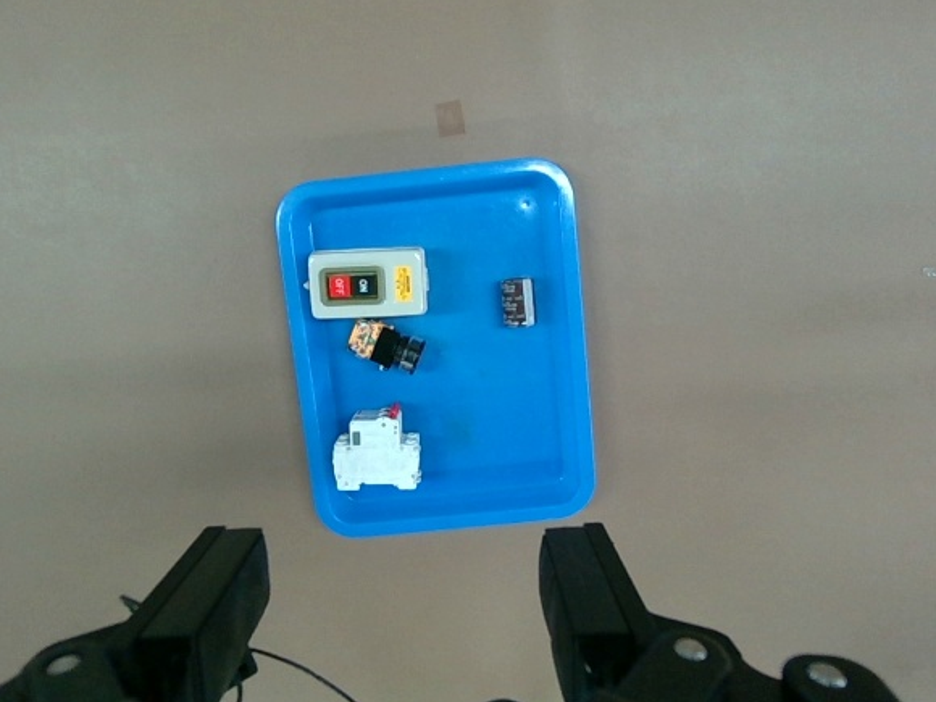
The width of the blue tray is 25.9 cm.
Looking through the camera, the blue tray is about 59.6 cm away.
